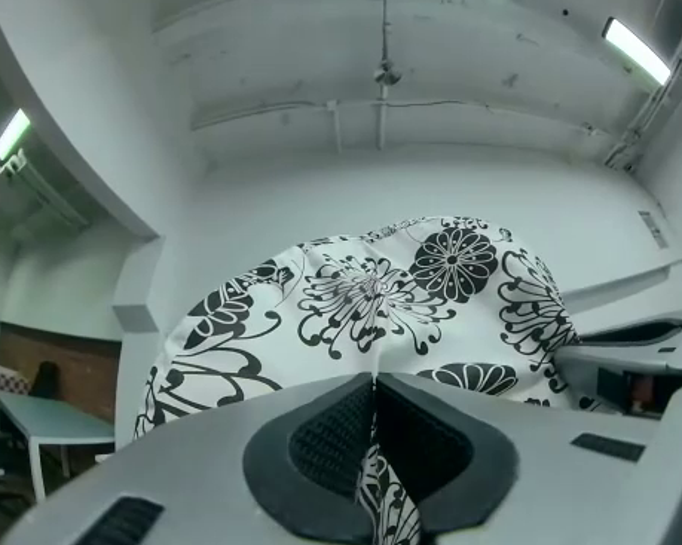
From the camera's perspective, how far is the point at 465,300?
6.12 inches

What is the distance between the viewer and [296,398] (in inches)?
3.12

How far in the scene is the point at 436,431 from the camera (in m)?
0.060

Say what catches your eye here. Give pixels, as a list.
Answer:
- cushion [385, 293]

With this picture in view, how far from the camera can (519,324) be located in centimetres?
13.6

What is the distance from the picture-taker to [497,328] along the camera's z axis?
140 millimetres

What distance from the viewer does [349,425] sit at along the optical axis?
82 mm

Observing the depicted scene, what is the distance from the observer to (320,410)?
70 millimetres

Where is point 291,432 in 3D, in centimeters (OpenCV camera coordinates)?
(-1.5, 4.7, 5.8)

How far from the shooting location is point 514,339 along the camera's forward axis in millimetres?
133
